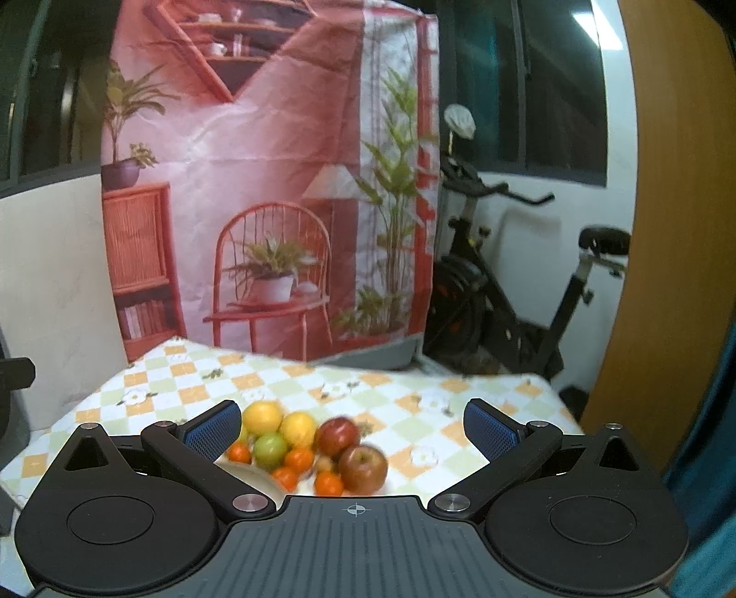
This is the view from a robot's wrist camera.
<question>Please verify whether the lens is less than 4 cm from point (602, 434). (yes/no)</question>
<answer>No.</answer>
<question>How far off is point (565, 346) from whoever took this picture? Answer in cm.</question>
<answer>133.1</answer>
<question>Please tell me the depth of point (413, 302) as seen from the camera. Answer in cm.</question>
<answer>148.0</answer>
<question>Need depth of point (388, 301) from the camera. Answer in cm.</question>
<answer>140.5</answer>
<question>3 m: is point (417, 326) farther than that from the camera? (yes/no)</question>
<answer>No.</answer>
